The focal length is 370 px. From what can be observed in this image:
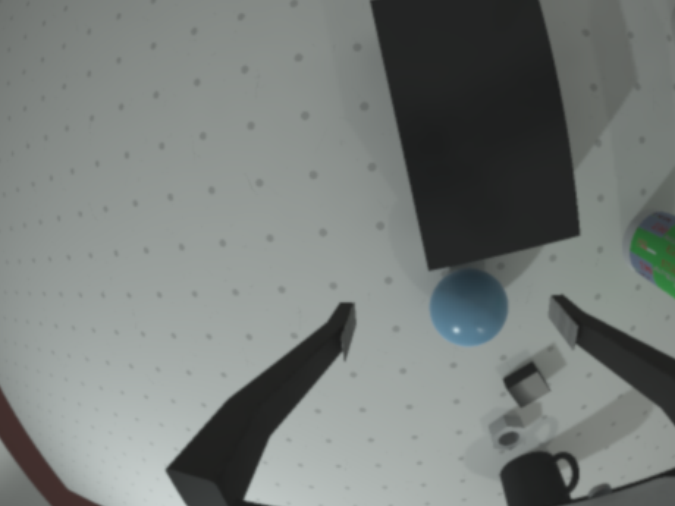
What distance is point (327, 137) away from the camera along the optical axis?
0.988 feet

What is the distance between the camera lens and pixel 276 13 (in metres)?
0.274

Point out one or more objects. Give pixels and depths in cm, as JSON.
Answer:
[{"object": "nut", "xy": [505, 426], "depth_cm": 34.8}, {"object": "box", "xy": [479, 118], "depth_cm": 20.3}, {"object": "block", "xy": [526, 385], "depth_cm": 32.5}, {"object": "ball", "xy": [468, 307], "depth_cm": 26.1}, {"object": "mug", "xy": [537, 480], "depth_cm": 33.6}]

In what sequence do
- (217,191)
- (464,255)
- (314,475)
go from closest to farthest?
(464,255), (217,191), (314,475)

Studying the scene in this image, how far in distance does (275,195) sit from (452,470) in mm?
391

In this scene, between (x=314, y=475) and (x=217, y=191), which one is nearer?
(x=217, y=191)

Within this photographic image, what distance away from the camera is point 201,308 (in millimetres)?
383

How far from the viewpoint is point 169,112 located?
1.054 ft

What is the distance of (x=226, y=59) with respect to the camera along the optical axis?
295mm

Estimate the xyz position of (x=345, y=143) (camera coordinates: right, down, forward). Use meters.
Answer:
(0.005, -0.091, 0.300)

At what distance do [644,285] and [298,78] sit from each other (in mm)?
399

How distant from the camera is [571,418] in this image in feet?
1.164

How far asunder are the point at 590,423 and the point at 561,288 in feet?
0.706

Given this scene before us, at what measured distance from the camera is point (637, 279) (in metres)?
0.288

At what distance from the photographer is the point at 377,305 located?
343 mm

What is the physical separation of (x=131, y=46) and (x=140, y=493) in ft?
2.555

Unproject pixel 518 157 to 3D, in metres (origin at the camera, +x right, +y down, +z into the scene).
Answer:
(0.113, -0.059, 0.206)
